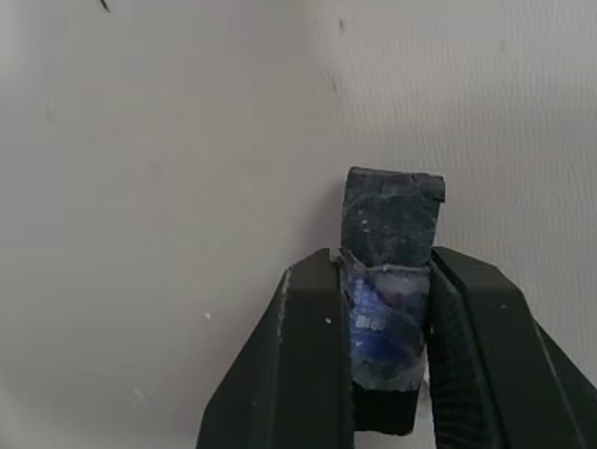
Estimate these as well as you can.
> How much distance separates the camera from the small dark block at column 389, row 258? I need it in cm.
9.1
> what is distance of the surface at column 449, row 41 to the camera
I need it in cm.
10.6
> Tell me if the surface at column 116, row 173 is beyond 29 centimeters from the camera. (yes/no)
No
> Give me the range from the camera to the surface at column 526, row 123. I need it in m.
0.104
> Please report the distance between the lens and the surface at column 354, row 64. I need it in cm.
11.2
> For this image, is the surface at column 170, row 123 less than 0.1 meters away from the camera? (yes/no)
No
